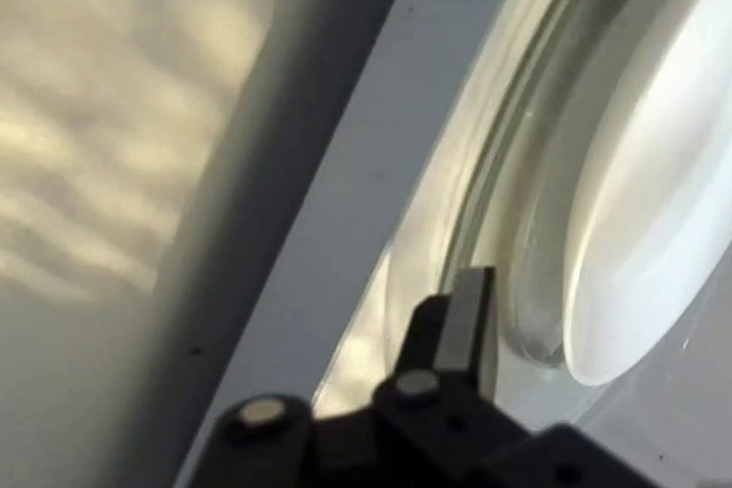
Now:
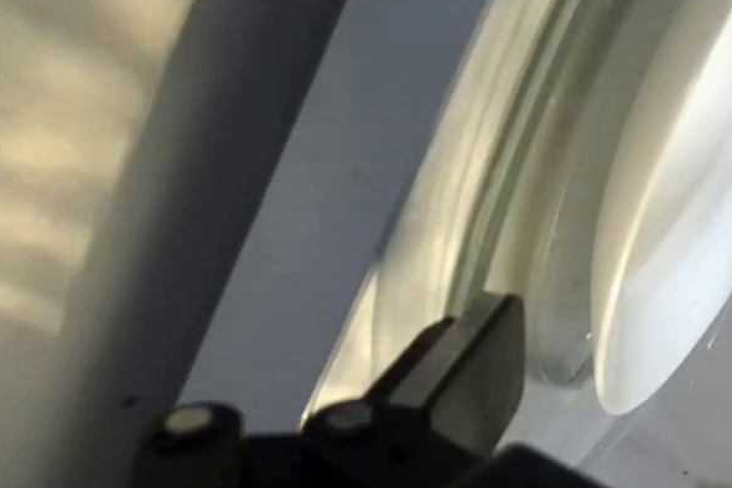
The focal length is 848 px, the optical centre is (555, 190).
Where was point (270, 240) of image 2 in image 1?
[311, 226]
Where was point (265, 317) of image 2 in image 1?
[306, 284]
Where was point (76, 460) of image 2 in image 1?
[156, 394]
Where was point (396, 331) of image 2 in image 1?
[404, 298]
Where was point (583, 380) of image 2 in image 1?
[559, 358]
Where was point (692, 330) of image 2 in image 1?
[660, 322]
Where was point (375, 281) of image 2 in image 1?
[388, 258]
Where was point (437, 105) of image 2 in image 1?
[439, 127]
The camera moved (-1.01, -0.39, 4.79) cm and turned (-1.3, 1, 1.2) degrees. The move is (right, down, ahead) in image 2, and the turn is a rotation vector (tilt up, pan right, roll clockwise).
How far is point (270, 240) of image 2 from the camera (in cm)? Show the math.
In image 1: (311, 226)
Lens distortion: small
Corrected for the turn = (311, 226) rotated by (1.3, -1, -1.2) degrees = (296, 212)
Shift in y = 212 - 240 = -28 px
Pixels from centre = 212 - 190 = 22 px
Depth = (focal length * move down - pixels from centre * move ahead) / shift = (848 * (-0.39) - 22 * 4.79) / (-28) = (-330.72 - 105.38) / (-28) = -436.1 / (-28) = 15.6 cm
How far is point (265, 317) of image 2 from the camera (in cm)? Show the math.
In image 1: (306, 284)
Lens distortion: small
Corrected for the turn = (306, 284) rotated by (1.3, -1, -1.2) degrees = (292, 270)
Shift in y = 270 - 317 = -47 px
Pixels from centre = 270 - 190 = 80 px
Depth = (focal length * move down - pixels from centre * move ahead) / shift = (848 * (-0.39) - 80 * 4.79) / (-47) = (-330.72 - 383.2) / (-47) = -713.92 / (-47) = 15.2 cm
